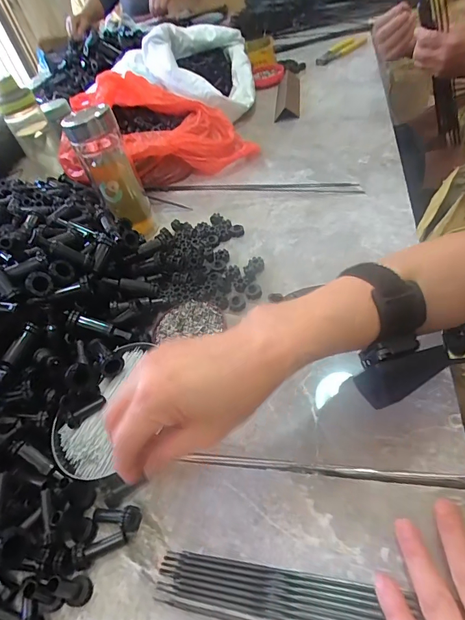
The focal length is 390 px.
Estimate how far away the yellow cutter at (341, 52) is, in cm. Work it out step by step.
Edges: (315, 61), (366, 37)
True span parallel to the image plane ~ 14.4 cm
Apparent span = sqrt((366 - 315)**2 + (61 - 37)**2) = 56 px
Depth = focal length * true span / apparent span = 390 * 14.4 / 56 = 100.3 cm
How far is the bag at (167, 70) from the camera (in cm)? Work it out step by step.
Edges: (125, 53), (250, 108)
True span parallel to the image plane ~ 30.2 cm
Apparent span = sqrt((250 - 125)**2 + (108 - 53)**2) = 137 px
Depth = focal length * true span / apparent span = 390 * 30.2 / 137 = 86.0 cm
